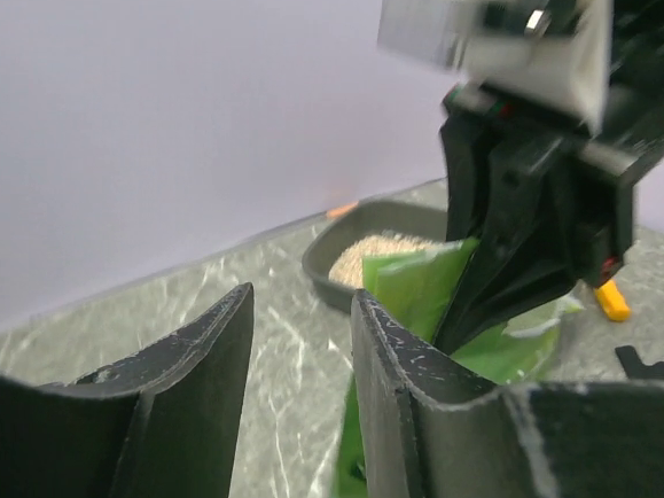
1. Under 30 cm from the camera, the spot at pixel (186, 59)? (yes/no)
No.
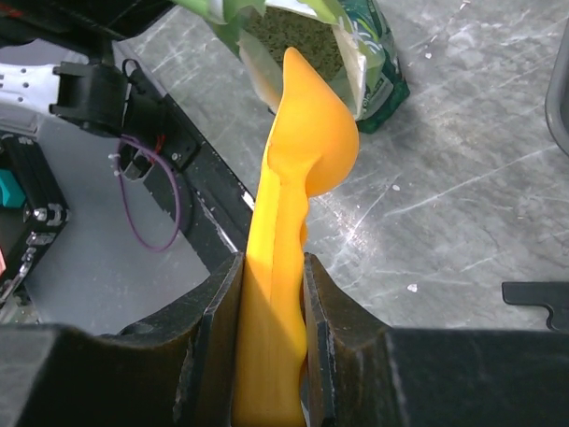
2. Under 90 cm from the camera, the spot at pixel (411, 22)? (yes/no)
Yes.
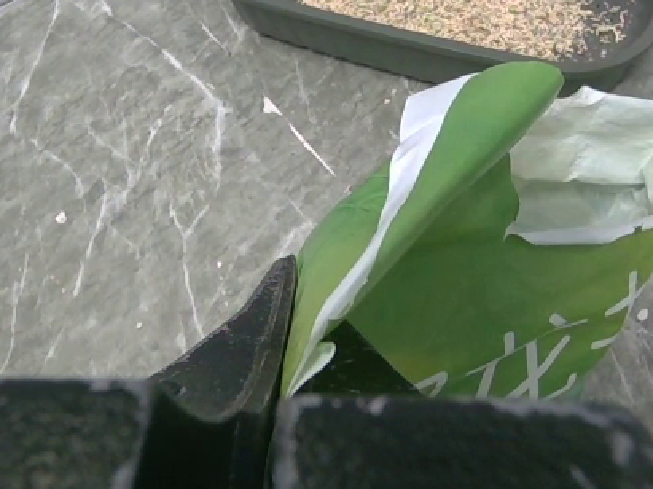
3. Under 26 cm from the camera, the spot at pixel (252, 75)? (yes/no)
No.
